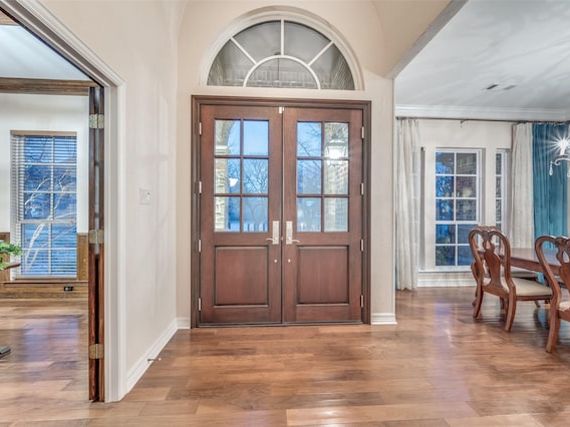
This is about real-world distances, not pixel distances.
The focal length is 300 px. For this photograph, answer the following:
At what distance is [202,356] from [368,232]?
207 cm

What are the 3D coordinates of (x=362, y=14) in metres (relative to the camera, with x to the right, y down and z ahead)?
(0.85, -2.18, 3.27)

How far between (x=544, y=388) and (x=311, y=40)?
3748 mm

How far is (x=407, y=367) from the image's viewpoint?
7.82 ft

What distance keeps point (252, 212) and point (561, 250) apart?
2.78 m

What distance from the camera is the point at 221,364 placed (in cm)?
240

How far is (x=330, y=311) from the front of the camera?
3.29 meters

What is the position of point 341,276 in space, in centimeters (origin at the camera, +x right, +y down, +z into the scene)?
(63, 70, 332)

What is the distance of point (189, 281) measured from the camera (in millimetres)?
3196

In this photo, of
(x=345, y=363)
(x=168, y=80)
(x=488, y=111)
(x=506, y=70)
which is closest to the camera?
(x=345, y=363)

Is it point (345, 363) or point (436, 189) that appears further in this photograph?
point (436, 189)

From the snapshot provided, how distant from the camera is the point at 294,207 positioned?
3.27 m

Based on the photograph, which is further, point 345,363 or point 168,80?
point 168,80

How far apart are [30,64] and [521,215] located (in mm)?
7581

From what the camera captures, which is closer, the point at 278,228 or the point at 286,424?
the point at 286,424

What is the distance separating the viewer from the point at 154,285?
2572 mm

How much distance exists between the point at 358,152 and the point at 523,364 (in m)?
2.37

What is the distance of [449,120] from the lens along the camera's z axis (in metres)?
5.14

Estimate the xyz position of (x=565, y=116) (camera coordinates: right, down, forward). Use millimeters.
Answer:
(4897, -1690, 5259)

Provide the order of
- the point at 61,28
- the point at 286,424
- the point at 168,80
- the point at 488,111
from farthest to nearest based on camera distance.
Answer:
the point at 488,111
the point at 168,80
the point at 286,424
the point at 61,28

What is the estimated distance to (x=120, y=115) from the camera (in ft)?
6.46

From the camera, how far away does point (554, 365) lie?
2.43 metres

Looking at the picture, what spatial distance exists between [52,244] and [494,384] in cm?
552
